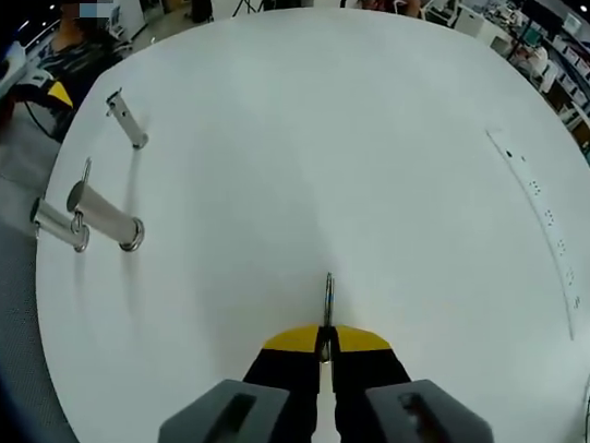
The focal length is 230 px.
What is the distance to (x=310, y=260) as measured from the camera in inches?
5.38

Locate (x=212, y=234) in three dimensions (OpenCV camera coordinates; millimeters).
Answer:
(-54, 8, 143)

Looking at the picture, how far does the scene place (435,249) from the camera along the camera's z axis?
0.138 meters

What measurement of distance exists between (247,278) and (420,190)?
138 millimetres

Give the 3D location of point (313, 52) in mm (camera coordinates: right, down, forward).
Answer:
(19, -216, 238)

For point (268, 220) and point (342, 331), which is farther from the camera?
point (268, 220)

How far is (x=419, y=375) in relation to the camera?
105mm

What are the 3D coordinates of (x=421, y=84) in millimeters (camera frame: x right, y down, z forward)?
(152, -172, 218)

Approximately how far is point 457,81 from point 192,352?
1.438 ft

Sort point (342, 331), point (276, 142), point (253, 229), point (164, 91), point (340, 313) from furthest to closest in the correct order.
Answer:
1. point (164, 91)
2. point (276, 142)
3. point (253, 229)
4. point (340, 313)
5. point (342, 331)

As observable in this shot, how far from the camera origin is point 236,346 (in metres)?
0.116

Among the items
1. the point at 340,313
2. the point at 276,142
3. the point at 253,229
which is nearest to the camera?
the point at 340,313

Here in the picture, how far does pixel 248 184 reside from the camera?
15.8 cm

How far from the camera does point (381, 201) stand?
152 mm

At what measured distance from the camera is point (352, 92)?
20.2 cm

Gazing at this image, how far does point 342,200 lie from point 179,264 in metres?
0.117

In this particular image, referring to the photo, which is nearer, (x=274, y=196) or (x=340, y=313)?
(x=340, y=313)

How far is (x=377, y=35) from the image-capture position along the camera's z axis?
282 millimetres

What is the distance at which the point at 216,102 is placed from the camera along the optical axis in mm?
197

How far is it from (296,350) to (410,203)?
0.126 metres

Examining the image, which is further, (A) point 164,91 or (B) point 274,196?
(A) point 164,91

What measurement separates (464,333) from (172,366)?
0.193m

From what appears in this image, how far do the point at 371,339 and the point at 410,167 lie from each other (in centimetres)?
13.6
